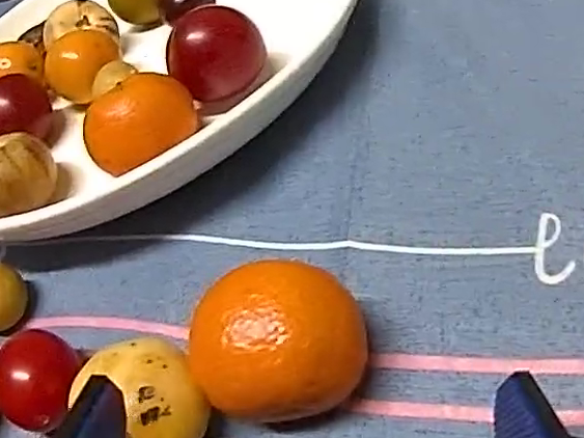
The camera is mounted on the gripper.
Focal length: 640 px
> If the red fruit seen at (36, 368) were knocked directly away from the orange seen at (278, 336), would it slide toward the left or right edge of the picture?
Left.
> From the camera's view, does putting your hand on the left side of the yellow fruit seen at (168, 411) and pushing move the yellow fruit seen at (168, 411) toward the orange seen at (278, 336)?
Yes.
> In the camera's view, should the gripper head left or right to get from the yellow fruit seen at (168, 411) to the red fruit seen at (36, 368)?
Left.
